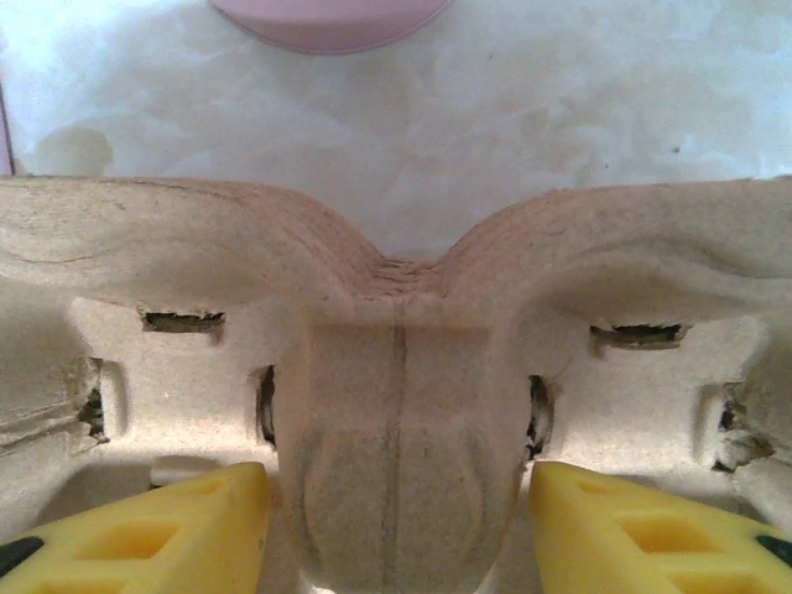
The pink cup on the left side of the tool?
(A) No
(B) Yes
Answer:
(B) Yes
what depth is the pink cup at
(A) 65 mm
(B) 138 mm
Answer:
(B) 138 mm
